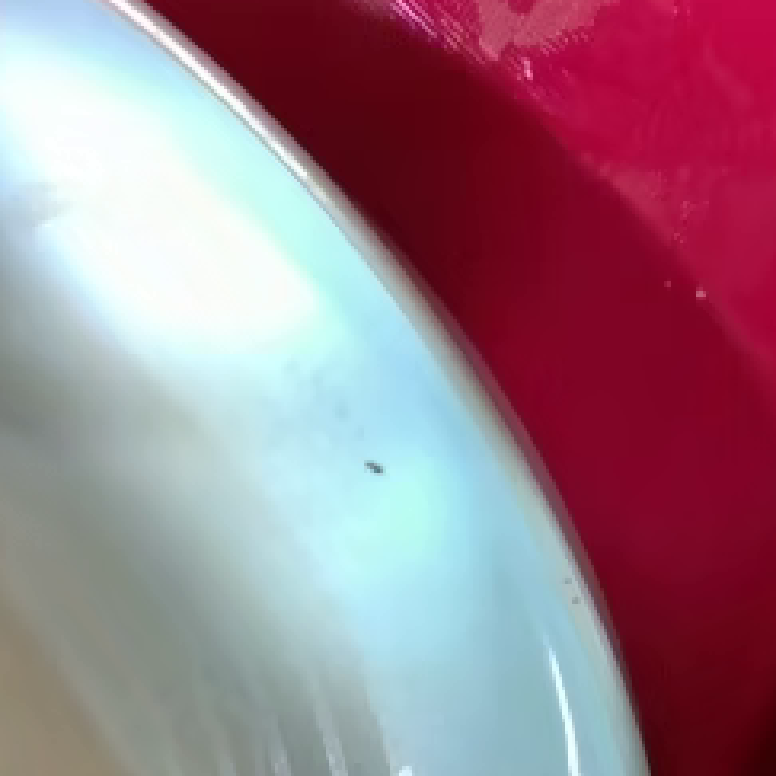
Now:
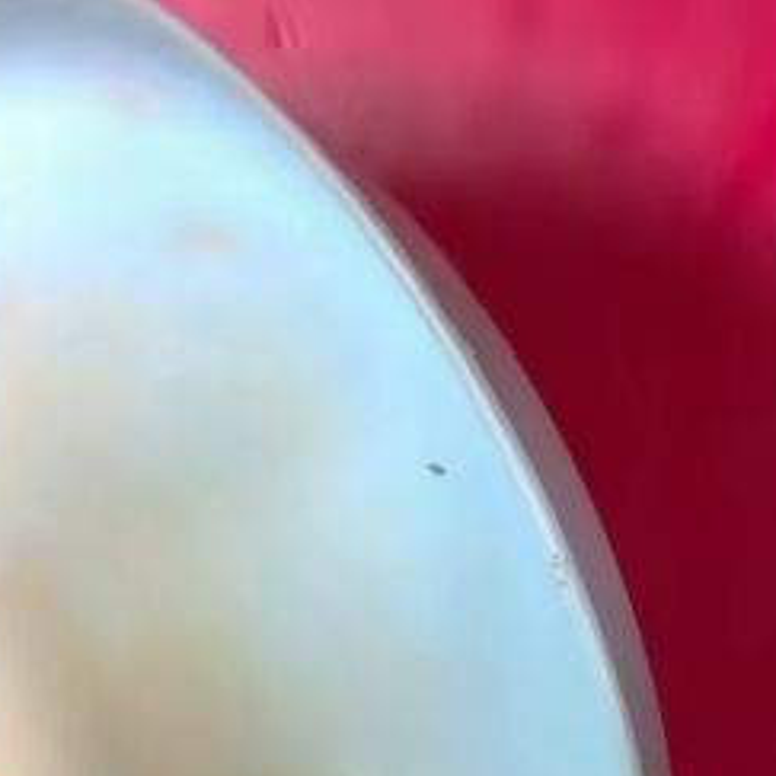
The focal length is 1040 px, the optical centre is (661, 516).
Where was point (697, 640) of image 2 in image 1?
[531, 297]
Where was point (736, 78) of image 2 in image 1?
out of view
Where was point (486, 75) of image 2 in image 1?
out of view
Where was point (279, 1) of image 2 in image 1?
out of view
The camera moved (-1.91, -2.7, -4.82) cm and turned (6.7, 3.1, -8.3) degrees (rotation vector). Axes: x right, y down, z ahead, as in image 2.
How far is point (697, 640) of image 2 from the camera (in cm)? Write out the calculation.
Match in image 1: (531, 297)
Lens distortion: small
Corrected for the turn = (531, 297) rotated by (-6.7, -3.1, 8.3) degrees = (501, 400)
Disparity in y = 400 - 640 = -240 px
Pixels from centre = 400 - 516 = -116 px
Depth = (focal length * move down - pixels from centre * move ahead) / disparity = (1040 * (-2.7) - (-116) * (-4.82)) / (-240) = (-2808 - 559.12) / (-240) = -3367.12 / (-240) = 14.0 cm
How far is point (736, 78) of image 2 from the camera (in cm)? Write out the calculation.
Match in image 1: out of view, so can't triangulate
Depth by eye ≈ 12.9 cm
